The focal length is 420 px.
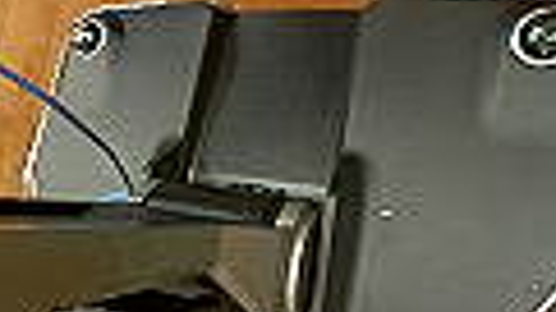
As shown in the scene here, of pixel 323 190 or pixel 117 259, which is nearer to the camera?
pixel 117 259

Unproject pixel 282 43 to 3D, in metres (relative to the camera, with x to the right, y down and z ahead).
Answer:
(0.006, -0.137, 0.516)

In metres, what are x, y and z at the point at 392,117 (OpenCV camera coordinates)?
(0.116, -0.039, 0.416)

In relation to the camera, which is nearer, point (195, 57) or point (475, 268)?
point (475, 268)

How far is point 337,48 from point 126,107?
27.9 cm

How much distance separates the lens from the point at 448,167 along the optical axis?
38.7 cm

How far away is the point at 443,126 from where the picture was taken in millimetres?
399

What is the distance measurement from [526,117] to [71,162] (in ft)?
1.75

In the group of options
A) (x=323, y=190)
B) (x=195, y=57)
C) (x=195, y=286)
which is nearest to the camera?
(x=195, y=286)

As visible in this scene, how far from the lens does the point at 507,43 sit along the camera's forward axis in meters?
0.40

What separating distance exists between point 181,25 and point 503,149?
39.9 cm

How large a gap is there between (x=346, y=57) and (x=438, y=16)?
104 mm

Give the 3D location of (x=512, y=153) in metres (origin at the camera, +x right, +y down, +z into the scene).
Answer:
(0.214, -0.002, 0.373)

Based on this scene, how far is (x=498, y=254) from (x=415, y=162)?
0.11m

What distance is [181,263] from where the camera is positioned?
8.84 inches

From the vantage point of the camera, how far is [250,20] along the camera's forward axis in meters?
0.54

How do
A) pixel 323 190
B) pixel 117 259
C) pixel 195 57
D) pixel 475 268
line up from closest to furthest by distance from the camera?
pixel 117 259 → pixel 475 268 → pixel 323 190 → pixel 195 57

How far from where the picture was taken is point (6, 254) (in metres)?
0.14

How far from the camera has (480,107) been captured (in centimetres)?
39.2

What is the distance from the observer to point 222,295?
0.27m

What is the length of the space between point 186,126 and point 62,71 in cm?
22.4

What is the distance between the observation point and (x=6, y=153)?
1029mm

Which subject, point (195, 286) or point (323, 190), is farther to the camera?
point (323, 190)
